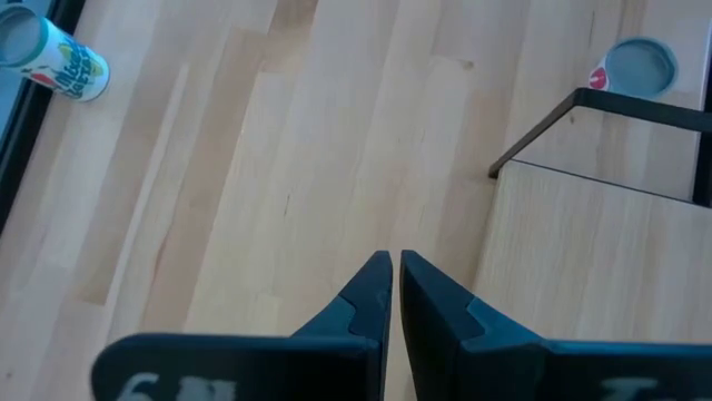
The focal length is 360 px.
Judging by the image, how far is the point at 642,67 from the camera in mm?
351

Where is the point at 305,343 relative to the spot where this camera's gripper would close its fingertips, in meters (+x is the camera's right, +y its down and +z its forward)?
(-0.015, -0.006, -0.075)

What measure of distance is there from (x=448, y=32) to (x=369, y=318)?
0.408 m

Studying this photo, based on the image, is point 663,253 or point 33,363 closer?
point 663,253

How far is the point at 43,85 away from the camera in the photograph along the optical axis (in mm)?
383

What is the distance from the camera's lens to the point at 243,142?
0.399 metres

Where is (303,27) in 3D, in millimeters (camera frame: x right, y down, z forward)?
(-65, -204, 414)

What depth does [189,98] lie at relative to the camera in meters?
0.412

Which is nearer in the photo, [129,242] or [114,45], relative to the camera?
[129,242]

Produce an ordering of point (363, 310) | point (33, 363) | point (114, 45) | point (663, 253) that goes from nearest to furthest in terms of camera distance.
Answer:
point (363, 310)
point (663, 253)
point (33, 363)
point (114, 45)

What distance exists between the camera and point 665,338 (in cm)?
29.4

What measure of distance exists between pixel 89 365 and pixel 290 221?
0.862 feet

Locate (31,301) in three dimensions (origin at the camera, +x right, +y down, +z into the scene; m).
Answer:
(-0.360, 0.107, 0.392)

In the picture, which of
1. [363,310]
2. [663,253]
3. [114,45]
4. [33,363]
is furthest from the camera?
[114,45]

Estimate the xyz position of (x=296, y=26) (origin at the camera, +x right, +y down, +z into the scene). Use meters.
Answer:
(-0.073, -0.205, 0.415)

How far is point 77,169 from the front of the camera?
41.0 centimetres

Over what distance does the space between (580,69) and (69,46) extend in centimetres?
53.9

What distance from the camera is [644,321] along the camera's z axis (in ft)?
0.975

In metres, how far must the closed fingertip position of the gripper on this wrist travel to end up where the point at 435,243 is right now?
0.266

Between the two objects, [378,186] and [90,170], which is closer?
[378,186]

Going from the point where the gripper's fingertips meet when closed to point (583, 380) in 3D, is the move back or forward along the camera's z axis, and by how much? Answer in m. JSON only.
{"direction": "back", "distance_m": 0.074}

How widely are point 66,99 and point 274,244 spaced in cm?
31.2

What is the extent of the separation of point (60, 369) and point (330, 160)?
0.363 m

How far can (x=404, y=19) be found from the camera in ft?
1.333

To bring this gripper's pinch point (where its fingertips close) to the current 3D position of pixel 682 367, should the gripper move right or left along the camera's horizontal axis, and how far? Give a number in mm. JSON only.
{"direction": "right", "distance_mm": 21}

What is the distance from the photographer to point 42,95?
41.9cm
